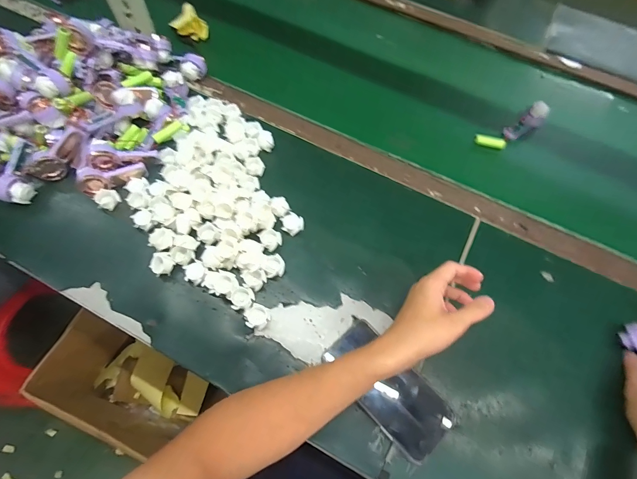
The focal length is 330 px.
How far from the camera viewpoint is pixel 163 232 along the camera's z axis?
0.46 m

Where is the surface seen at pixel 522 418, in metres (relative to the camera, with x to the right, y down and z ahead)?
(0.256, 0.225, 0.391)

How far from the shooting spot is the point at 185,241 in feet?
1.51

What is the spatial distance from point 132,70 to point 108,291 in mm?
374

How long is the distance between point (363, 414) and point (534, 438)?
0.21 meters

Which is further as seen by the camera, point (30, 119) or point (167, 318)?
point (30, 119)

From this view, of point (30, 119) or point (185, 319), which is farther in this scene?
point (30, 119)

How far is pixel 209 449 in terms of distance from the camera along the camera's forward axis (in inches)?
12.59

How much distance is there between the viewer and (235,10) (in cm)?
69.1

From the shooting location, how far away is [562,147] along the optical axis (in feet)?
2.04

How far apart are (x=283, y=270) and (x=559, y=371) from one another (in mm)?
397

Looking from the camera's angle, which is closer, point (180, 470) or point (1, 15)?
point (180, 470)

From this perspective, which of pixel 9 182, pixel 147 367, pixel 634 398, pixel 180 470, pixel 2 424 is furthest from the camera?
pixel 2 424

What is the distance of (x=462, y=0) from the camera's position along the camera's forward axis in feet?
2.79

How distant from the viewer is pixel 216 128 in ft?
1.90

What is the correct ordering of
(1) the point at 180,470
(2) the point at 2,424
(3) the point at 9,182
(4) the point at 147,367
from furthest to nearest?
(2) the point at 2,424 → (4) the point at 147,367 → (3) the point at 9,182 → (1) the point at 180,470

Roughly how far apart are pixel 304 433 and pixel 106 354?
77.0cm

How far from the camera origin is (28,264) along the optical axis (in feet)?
1.56

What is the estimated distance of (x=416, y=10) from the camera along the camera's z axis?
31.16 inches

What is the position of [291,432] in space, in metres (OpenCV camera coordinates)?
(-0.028, 0.201, 0.330)

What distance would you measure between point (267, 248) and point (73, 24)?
0.45m

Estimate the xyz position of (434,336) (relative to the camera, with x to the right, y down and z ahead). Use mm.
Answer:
(115, 96, 315)

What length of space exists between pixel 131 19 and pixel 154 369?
841 mm
